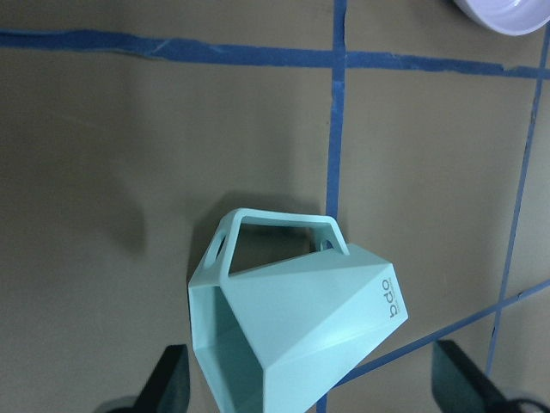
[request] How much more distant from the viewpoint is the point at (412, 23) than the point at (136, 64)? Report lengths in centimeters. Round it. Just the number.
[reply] 8
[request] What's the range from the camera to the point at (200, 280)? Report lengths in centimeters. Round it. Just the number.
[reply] 21
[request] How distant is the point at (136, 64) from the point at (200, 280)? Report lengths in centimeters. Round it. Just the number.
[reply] 11
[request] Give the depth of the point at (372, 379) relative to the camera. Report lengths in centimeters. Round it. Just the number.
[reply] 34
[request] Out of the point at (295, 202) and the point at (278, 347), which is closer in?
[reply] point at (278, 347)
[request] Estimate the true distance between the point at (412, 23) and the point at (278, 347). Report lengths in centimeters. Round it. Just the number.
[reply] 22
